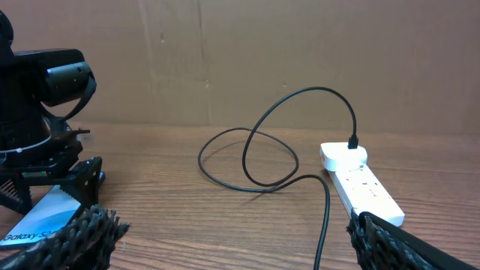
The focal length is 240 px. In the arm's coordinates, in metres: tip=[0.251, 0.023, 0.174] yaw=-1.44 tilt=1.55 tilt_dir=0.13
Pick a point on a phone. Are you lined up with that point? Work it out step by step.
Phone: pixel (34, 220)
Spot straight below the gripper: below the image
Error right in the image: about -0.294 m
Error up in the image: about 0.183 m
Image right, in the arm's axes = (cos(yaw), sin(yaw)) = (cos(-1.44), sin(-1.44)) = (0.130, -0.991)
Image up, in the arm's axes = (-sin(yaw), cos(yaw)) = (0.991, 0.130)
Move = error right * image right + error up * image up = -0.294 * (0.130, -0.991) + 0.183 * (0.991, 0.130) = (0.143, 0.315) m
New position = tip + move = (0.251, 0.023) + (0.143, 0.315) = (0.394, 0.338) m
Distance to move = sqrt(0.143^2 + 0.315^2) = 0.346 m
Lined up (within 0.02 m)? 0.346 >= 0.02, so no
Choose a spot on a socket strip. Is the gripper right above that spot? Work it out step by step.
Socket strip: pixel (360, 184)
Spot straight below the gripper: below the image
Error right in the image: about 0.181 m
Error up in the image: about 0.229 m
Image right, in the arm's axes = (cos(yaw), sin(yaw)) = (cos(-1.44), sin(-1.44)) = (0.130, -0.991)
Image up, in the arm's axes = (-sin(yaw), cos(yaw)) = (0.991, 0.130)
Move = error right * image right + error up * image up = 0.181 * (0.130, -0.991) + 0.229 * (0.991, 0.130) = (0.250, -0.150) m
New position = tip + move = (0.251, 0.023) + (0.250, -0.150) = (0.501, -0.127) m
Distance to move = sqrt(0.250^2 + (-0.150)^2) = 0.292 m
Lined up (within 0.02 m)? 0.292 >= 0.02, so no
